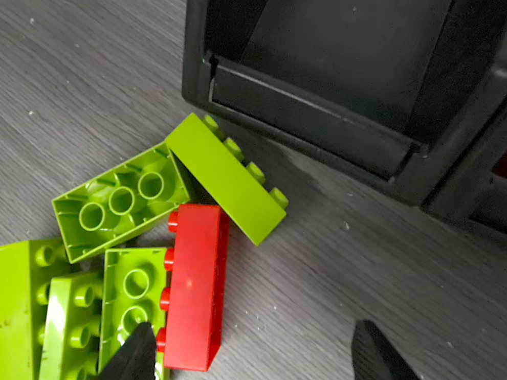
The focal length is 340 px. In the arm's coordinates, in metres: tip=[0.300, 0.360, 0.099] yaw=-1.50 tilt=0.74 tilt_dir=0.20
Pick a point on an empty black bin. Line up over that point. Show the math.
Empty black bin: pixel (350, 7)
Where the gripper would land: (274, 292)
Gap right in the picture ~ 0.048 m
Gap up in the picture ~ 0.146 m
Picture right, in the arm's axes = (cos(yaw), sin(yaw)) = (cos(-1.50), sin(-1.50)) = (0.071, -0.997)
Picture up, in the arm's axes = (-sin(yaw), cos(yaw)) = (0.997, 0.071)
Move = gap right * picture right + gap up * picture up = 0.048 * (0.071, -0.997) + 0.146 * (0.997, 0.071) = (0.149, -0.037) m
Goal = tip + move = (0.300, 0.360) + (0.149, -0.037) = (0.449, 0.323) m
Length of the move = sqrt(0.149**2 + (-0.037)**2) = 0.154 m
Lined up before the move (within 0.02 m)? 0.154 >= 0.02, so no
